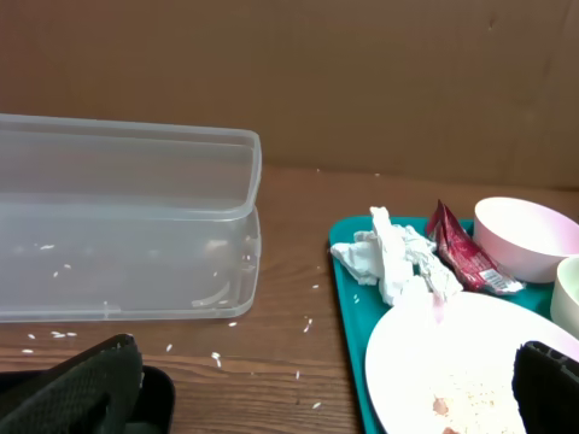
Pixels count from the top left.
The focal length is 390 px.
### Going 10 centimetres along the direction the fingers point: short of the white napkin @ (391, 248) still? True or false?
true

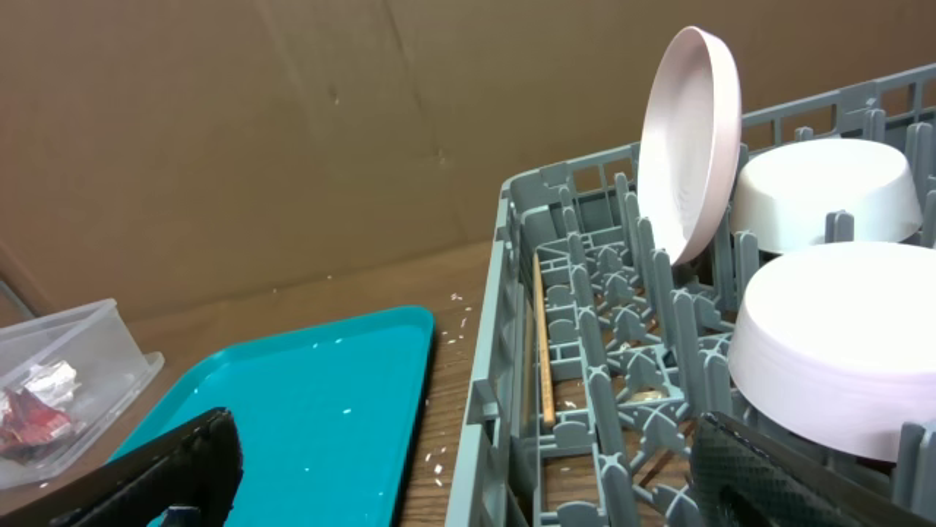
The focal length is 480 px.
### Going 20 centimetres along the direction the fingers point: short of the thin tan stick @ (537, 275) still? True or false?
true

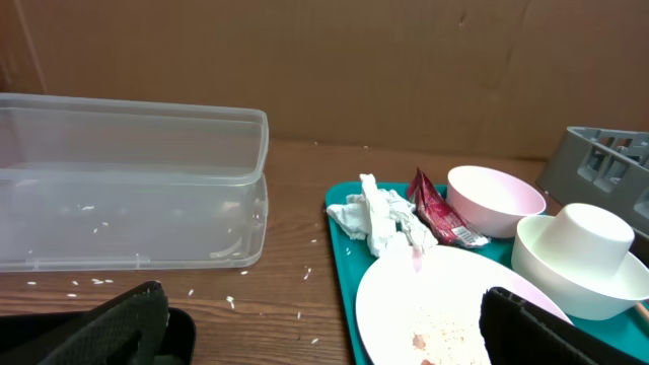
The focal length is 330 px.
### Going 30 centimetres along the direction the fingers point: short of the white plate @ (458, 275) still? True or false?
false

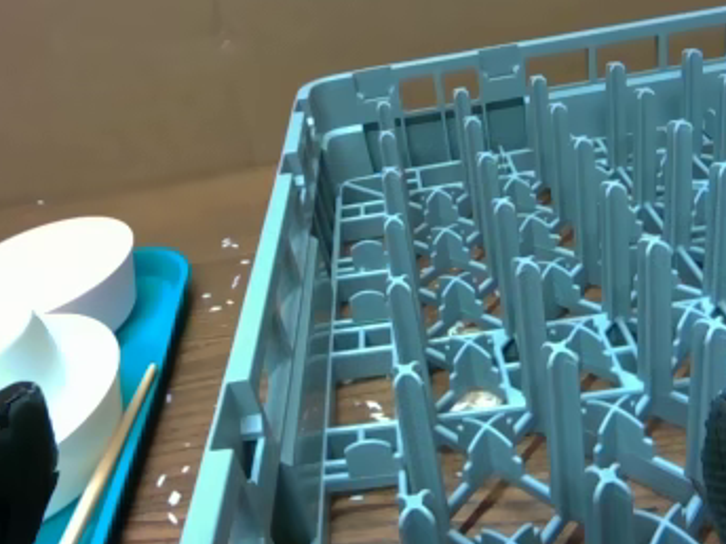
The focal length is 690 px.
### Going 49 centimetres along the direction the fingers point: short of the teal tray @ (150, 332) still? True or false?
false

